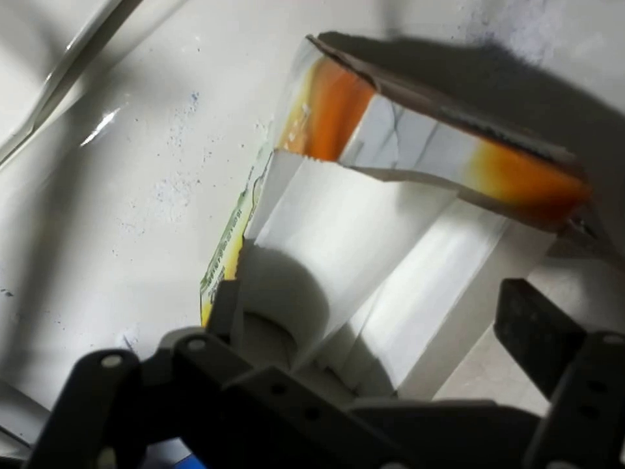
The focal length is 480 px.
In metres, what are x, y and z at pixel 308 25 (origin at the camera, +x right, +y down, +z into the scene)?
(-0.003, -0.120, 0.275)

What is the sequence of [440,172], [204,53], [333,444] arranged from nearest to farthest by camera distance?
[333,444], [440,172], [204,53]

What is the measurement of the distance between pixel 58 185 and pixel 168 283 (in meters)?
0.10

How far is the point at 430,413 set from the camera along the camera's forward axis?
0.10 m

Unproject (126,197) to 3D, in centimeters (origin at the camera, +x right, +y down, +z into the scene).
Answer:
(-12.4, -2.5, 31.1)

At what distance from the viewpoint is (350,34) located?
28.0cm

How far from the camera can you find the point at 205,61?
0.28 metres

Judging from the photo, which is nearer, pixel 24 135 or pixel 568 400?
pixel 568 400

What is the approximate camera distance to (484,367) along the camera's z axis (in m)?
0.25

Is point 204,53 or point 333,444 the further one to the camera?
point 204,53

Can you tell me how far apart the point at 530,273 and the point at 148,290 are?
0.25 metres

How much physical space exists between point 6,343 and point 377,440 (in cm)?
37.3

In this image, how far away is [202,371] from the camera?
0.342 ft

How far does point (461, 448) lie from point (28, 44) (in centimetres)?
31.8

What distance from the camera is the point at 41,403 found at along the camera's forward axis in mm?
384

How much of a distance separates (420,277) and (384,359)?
0.189 ft

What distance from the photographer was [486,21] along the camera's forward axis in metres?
0.29

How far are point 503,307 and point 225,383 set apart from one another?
10.4cm

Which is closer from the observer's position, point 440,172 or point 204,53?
point 440,172

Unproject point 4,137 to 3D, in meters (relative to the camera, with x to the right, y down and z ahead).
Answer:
(-0.198, -0.063, 0.297)

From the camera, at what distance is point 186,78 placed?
281mm

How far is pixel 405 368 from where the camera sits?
0.30 metres

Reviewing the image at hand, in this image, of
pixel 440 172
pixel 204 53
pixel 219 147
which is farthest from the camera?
pixel 219 147
